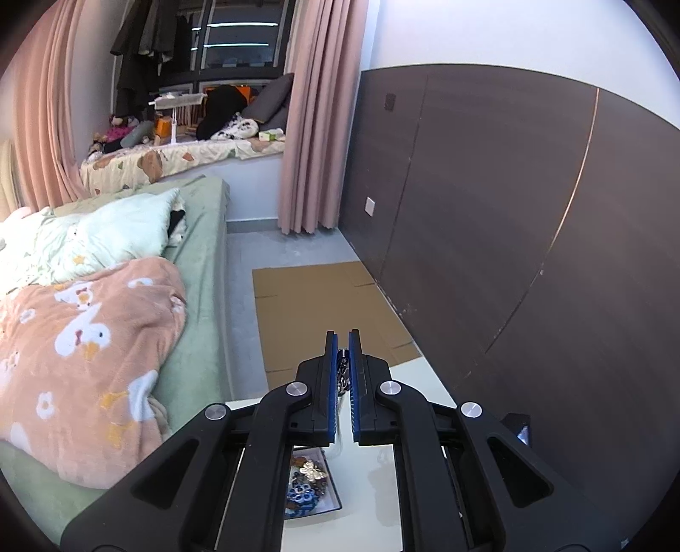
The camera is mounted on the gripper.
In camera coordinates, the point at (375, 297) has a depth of 142 centimetres.
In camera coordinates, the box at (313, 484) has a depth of 30 centimetres.
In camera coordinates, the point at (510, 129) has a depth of 60 centimetres.
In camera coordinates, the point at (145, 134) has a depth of 149 centimetres.
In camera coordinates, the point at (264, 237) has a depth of 179 centimetres.
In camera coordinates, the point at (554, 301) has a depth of 54 centimetres.
